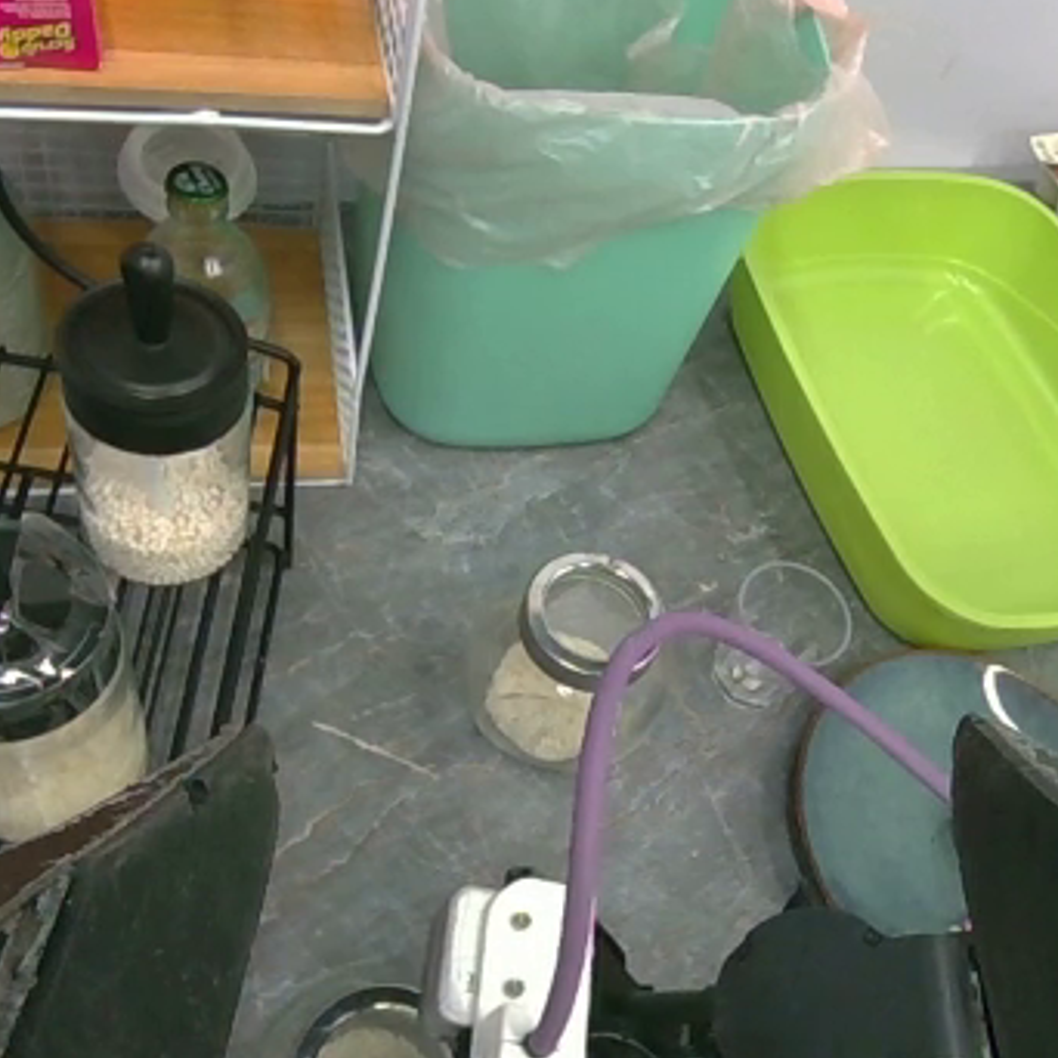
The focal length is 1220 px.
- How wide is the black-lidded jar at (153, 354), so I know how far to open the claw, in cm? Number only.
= 5.8
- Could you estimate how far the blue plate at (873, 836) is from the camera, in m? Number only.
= 0.666
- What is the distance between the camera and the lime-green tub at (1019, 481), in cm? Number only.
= 83.6
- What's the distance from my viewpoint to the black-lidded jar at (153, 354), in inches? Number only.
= 15.6
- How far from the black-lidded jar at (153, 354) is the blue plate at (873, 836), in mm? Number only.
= 449
